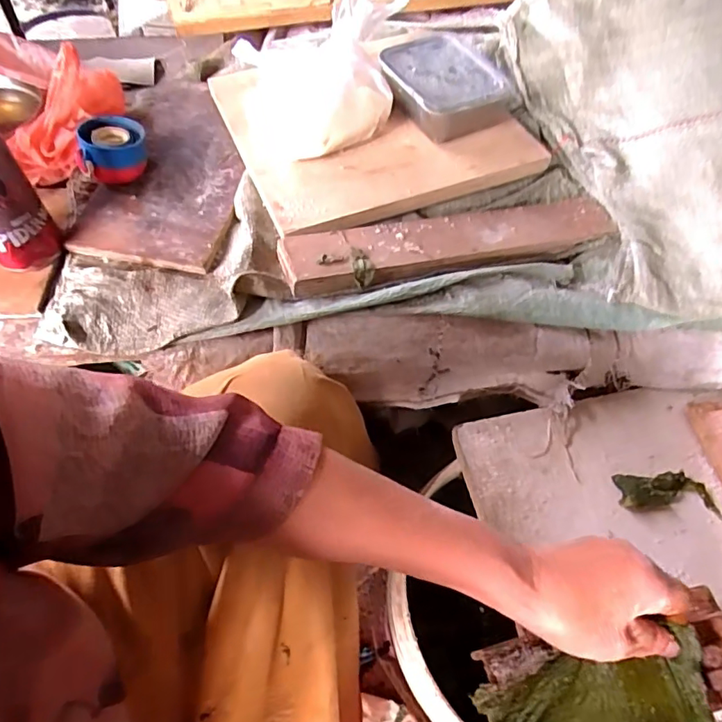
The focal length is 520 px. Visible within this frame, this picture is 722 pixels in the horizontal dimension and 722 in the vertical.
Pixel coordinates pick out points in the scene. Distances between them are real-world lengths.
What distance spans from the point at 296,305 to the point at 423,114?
0.25 metres

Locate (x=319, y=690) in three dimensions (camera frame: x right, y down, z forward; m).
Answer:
(-0.034, 0.272, 0.429)

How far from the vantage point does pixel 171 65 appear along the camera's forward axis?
29.38 inches

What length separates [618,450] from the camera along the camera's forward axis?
0.53 meters

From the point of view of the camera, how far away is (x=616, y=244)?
565 mm

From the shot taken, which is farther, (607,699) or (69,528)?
(607,699)

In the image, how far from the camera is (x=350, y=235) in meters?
0.52

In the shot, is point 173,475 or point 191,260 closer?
point 173,475

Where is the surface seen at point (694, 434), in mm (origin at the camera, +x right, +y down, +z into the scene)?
(352, 78, 548)

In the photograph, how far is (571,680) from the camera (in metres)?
0.35

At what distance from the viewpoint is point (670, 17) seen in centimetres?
61.1

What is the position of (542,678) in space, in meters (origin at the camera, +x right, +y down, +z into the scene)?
(0.127, 0.223, 0.365)

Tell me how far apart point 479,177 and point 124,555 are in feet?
1.56

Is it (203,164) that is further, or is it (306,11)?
(306,11)

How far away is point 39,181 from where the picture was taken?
0.57 meters

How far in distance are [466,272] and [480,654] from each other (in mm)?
332

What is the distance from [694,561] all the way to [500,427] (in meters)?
0.21

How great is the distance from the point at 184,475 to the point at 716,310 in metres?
0.52

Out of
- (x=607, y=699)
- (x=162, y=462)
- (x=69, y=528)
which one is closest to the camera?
(x=69, y=528)

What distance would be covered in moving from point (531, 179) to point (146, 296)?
432 mm

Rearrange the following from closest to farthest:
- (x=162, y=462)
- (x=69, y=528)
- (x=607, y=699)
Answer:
(x=69, y=528) → (x=162, y=462) → (x=607, y=699)

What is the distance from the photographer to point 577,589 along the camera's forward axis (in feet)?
1.01

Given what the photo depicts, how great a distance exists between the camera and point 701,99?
1.847 feet
